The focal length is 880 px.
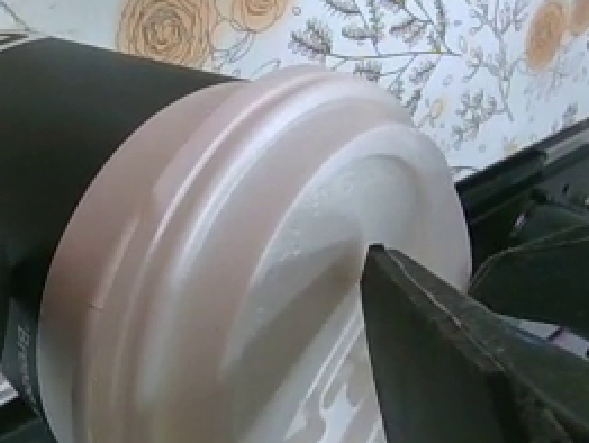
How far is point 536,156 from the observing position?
1.652 ft

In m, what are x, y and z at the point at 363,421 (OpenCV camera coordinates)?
(0.012, 0.037, 0.170)

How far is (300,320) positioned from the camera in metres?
0.145

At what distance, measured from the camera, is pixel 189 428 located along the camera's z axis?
132 mm

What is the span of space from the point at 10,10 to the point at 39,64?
0.056 meters

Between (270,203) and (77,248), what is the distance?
0.030 metres

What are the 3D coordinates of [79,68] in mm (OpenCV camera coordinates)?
(-42, -30, 167)

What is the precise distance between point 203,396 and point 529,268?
0.075 meters

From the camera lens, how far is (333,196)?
0.471 feet

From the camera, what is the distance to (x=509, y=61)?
1.447 feet

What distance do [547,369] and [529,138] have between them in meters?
0.415

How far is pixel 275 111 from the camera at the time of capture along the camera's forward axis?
13.5cm

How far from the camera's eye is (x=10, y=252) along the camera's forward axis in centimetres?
14.8

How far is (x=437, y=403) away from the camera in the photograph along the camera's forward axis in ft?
0.365

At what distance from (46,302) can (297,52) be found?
197mm

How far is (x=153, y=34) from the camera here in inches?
10.25

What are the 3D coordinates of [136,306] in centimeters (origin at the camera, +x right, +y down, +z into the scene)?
(-2.3, 1.2, 12.5)
